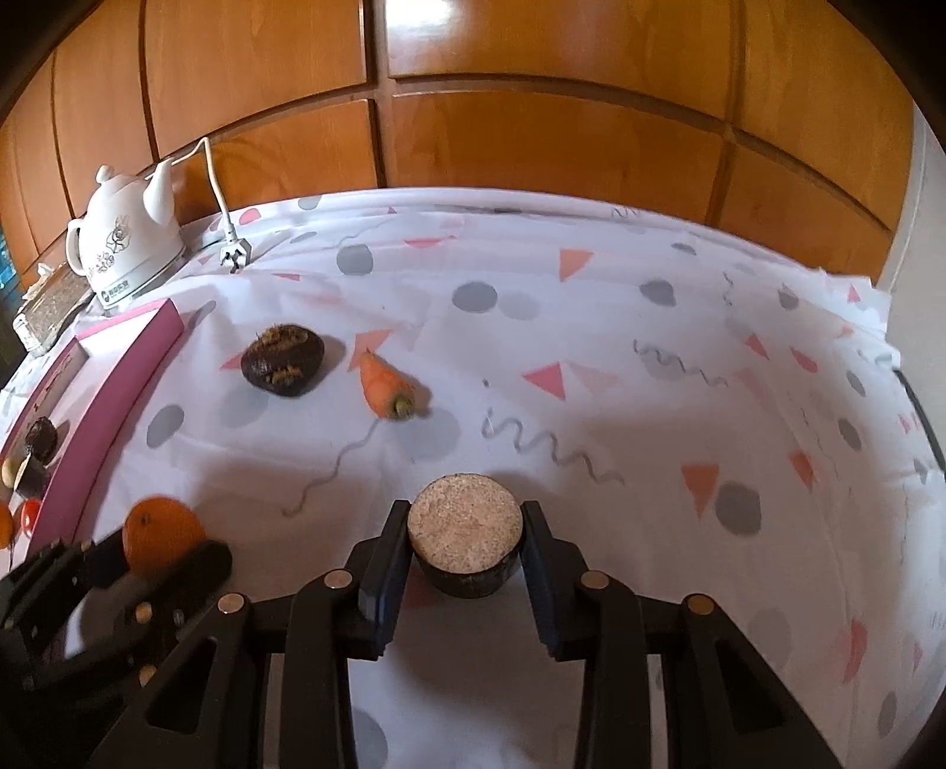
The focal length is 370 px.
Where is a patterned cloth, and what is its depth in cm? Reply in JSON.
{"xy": [704, 414], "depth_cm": 17.1}
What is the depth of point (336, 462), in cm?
15.3
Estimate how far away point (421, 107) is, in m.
0.282
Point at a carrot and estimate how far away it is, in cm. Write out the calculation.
Pixel: (389, 393)
Edge pixels: (367, 404), (398, 373)
Apparent size = sqrt((398 - 367)^2 + (404 - 373)^2) = 44 px
True size: about 2.0 cm
Depth = focal length * true size / apparent size = 370 * 2.0 / 44 = 16.8 cm
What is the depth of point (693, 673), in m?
0.047
